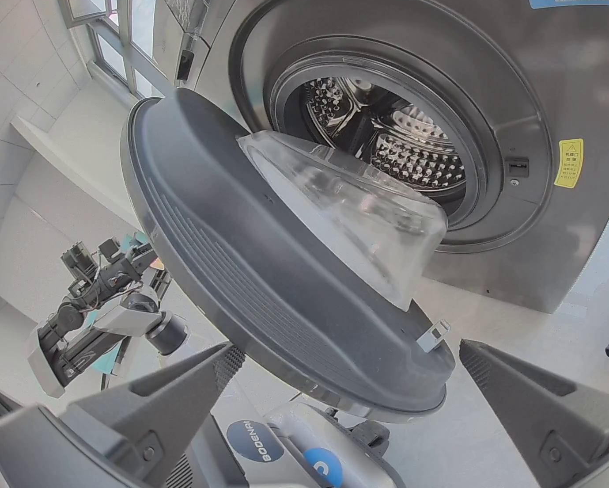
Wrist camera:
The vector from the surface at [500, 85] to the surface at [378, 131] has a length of 53.2 centimeters.
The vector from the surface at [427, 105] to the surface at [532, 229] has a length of 19.0 centimeters.
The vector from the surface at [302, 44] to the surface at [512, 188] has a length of 24.6 centimeters.
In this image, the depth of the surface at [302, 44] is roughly 16.7 centimeters.
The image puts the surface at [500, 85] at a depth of 9.6 centimeters.
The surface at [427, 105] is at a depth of 15.4 centimeters.
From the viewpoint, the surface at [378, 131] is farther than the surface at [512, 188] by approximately 41.4 centimeters.
